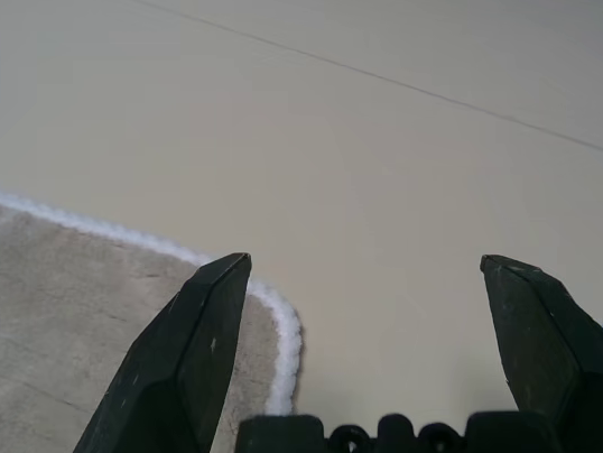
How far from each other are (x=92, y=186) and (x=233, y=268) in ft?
0.658

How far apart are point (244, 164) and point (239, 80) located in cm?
13.0

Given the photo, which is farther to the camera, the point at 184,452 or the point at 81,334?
the point at 81,334

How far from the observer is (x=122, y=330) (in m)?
0.196

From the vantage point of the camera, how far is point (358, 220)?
10.61 inches

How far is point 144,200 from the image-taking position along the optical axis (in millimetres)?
267

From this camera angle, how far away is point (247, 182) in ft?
0.946

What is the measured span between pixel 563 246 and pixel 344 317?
6.07 inches

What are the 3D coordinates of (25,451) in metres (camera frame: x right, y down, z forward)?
(-0.098, 0.080, 0.159)

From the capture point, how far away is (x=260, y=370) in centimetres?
18.9

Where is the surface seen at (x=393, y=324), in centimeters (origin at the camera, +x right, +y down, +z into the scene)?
(4.5, 4.8, 21.5)

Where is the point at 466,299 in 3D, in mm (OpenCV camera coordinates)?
(87, 39, 230)

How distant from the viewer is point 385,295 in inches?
8.96

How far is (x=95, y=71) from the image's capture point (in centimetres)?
38.7

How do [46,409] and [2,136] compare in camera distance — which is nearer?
[46,409]

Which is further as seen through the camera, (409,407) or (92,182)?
(92,182)

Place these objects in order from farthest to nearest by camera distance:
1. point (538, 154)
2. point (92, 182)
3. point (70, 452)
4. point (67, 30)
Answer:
1. point (67, 30)
2. point (538, 154)
3. point (92, 182)
4. point (70, 452)

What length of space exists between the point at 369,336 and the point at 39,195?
205mm

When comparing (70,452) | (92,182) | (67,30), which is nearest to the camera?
(70,452)

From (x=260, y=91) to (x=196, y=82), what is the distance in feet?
0.184

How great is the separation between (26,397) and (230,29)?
425 millimetres

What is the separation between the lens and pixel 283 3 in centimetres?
57.2

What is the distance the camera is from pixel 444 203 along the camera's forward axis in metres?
0.288
